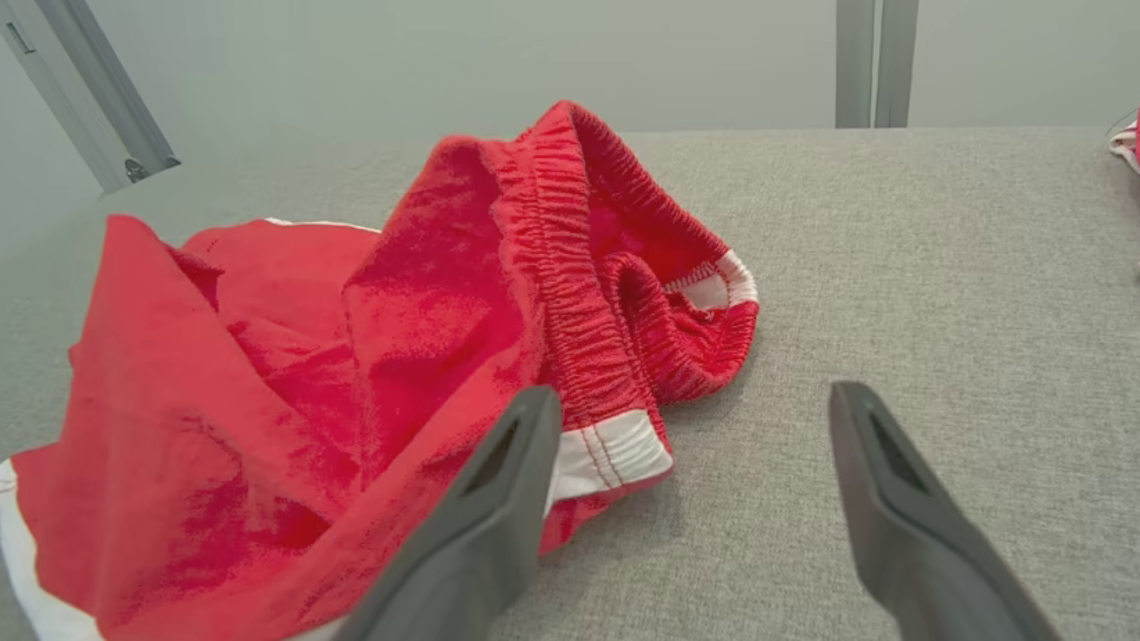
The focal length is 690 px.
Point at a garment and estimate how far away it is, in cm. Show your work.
Pixel: (309, 354)
Edges: (3, 544), (683, 211)
Size in pixels = √((683 - 3)² + (544 - 211)²) = 757 px
Actual size ≈ 26.4 cm
Depth = focal length × actual size / size in pixels = 690 × 26.4 / 757 = 24.1 cm
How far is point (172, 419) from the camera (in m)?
0.200
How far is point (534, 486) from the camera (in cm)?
9.3
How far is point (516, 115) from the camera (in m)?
0.814
